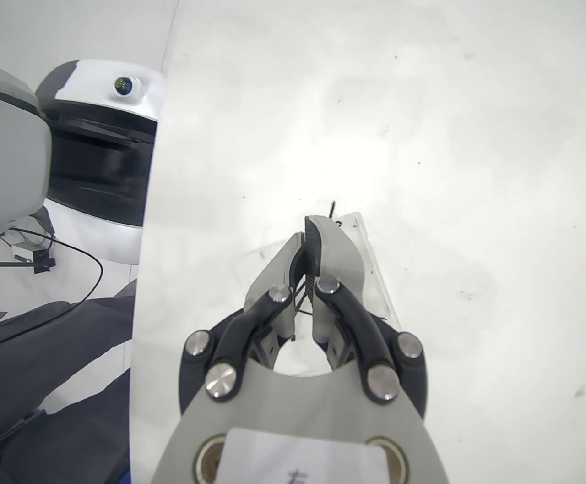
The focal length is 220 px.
> Which one is more distant from the lens: the spot at pixel (263, 194) or the spot at pixel (293, 414)? Answer in a sentence.
It would be the spot at pixel (263, 194).
> Where in the image do you see a white table, and how far from the camera (in centimeters)? Write 'N/A' for anything that's not in the picture.
(389, 101), 15.6 cm
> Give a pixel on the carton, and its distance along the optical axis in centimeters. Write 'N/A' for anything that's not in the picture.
N/A
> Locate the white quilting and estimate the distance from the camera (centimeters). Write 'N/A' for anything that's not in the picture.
N/A
